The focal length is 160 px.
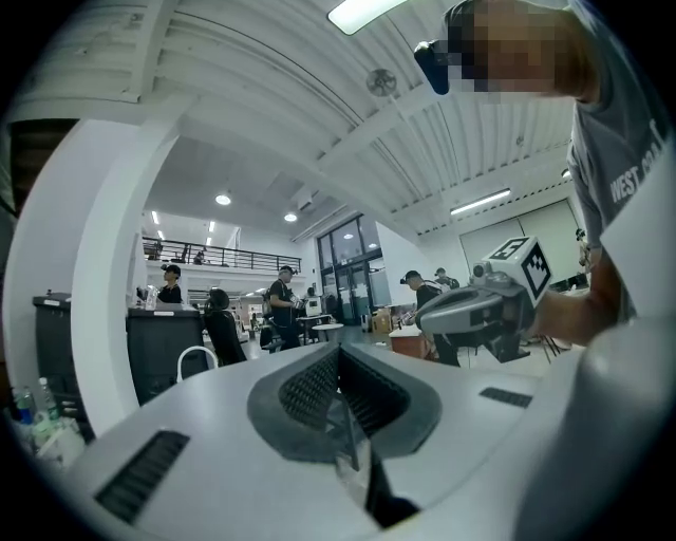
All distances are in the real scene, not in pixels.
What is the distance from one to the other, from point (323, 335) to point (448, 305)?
13.037 ft

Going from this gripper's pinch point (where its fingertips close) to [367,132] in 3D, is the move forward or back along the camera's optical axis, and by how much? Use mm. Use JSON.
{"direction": "forward", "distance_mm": 1052}

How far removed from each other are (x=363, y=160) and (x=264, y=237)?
18.124ft

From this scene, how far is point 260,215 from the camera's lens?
216.00 inches

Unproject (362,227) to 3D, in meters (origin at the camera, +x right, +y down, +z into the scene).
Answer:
(0.954, -1.384, 5.676)

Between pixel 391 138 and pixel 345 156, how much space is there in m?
0.512

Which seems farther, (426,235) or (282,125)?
(426,235)

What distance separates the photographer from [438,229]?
12.101 ft

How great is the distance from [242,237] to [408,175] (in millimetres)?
5724

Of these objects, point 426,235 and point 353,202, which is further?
point 426,235

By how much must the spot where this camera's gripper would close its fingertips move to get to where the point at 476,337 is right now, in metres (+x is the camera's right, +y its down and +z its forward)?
(0.194, 0.051, 0.064)

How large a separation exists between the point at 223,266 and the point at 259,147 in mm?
4881

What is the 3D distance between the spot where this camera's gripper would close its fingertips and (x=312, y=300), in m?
3.675

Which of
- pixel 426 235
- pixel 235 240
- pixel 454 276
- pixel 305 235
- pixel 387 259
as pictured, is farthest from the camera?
pixel 305 235

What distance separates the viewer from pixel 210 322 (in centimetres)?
100.1

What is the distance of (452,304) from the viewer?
17.9cm

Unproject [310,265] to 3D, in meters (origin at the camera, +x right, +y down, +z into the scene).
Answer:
(-1.168, 0.010, 6.888)

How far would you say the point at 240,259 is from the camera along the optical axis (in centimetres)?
526.6

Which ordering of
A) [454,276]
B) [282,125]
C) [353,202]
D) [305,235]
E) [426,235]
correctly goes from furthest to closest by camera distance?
[305,235]
[426,235]
[454,276]
[353,202]
[282,125]

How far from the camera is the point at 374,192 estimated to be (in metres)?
2.217

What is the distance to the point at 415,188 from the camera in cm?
210.3

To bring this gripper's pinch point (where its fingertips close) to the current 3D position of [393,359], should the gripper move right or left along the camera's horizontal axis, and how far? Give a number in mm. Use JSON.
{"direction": "right", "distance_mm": 25}

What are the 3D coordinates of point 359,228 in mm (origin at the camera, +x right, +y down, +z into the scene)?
(842, -1352, 5716)

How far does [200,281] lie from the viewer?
13.828 ft

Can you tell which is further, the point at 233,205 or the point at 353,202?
the point at 233,205

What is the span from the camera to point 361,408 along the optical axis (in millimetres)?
77

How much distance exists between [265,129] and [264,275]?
209.28 inches
